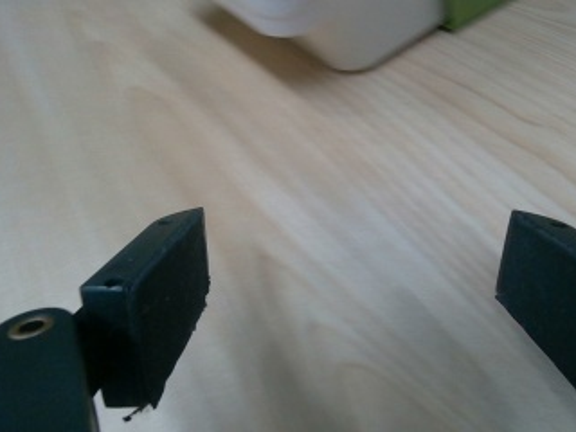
### Find the depth of the point at (494, 238). Measure in inches. A rough figure will do. Just the number.
5

### What is the depth value of the point at (191, 170) (inches)? A rough figure will do. Just the number.
7

### distance from the point at (312, 76) to the point at (222, 87) (inches)? A rough figure will do. Just the number.
2

### How much distance separates the camera from the point at (312, 76) (inches)? A rough figure will do. Just the number.
8

